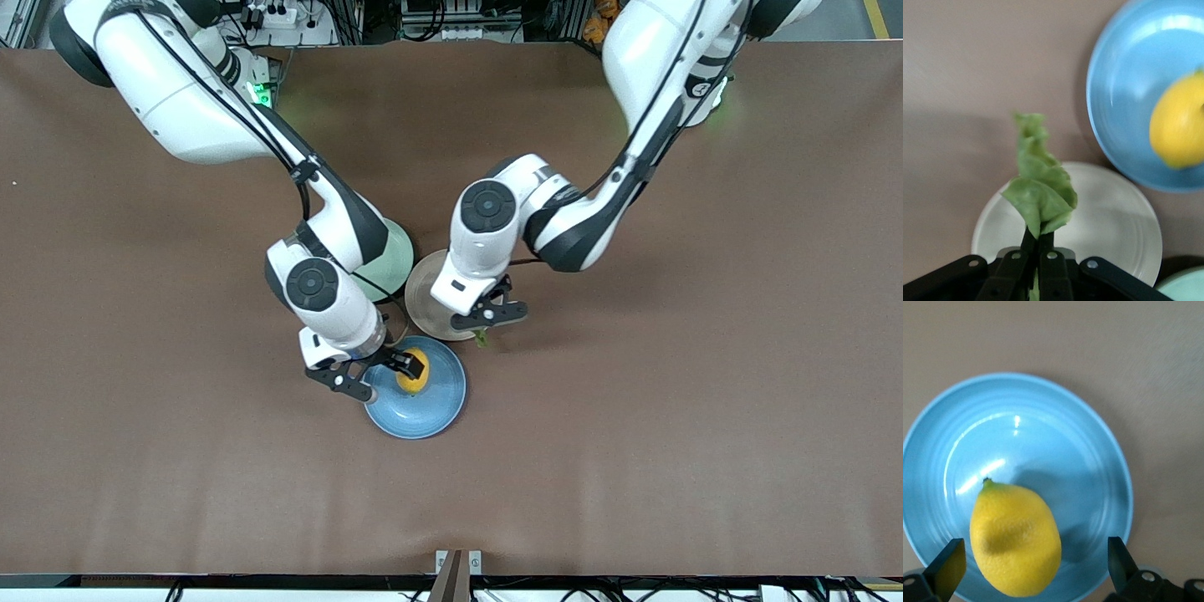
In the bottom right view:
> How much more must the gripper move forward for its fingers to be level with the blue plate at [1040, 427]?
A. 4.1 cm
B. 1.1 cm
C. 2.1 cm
A
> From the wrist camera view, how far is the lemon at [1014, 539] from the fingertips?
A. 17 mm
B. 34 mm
A
